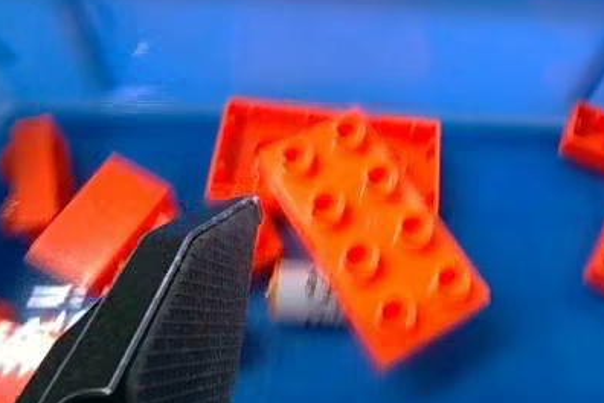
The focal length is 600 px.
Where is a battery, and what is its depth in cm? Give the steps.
Position in the image: (302, 292)
Opposite edges: (267, 293), (331, 293)
Size in the image = 331 - 267 = 64 px
Actual size ≈ 1.6 cm
Depth = focal length · actual size / size in the image = 600 · 1.6 / 64 = 15.0 cm
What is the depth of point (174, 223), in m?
0.082
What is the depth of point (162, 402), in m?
0.063
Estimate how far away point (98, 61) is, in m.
0.163
